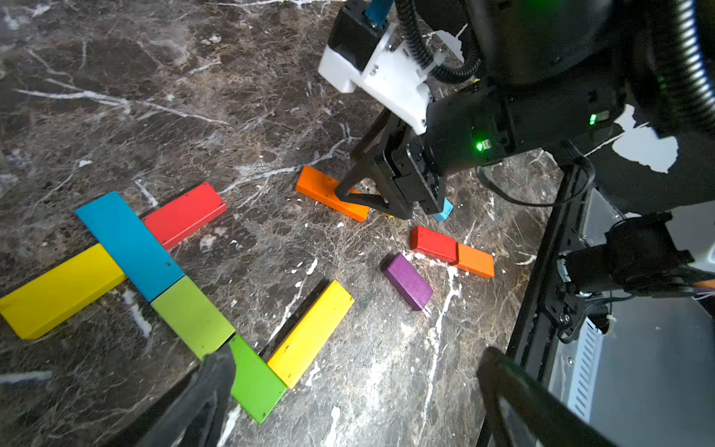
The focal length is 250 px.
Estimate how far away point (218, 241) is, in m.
0.24
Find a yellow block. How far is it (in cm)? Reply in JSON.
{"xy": [58, 294], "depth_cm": 17.5}
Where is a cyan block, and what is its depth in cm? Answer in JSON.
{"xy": [128, 248], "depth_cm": 20.0}
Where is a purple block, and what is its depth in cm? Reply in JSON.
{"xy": [408, 281], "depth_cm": 28.7}
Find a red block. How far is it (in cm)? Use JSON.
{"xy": [183, 214], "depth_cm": 22.4}
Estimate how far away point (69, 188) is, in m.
0.21
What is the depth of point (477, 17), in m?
0.12
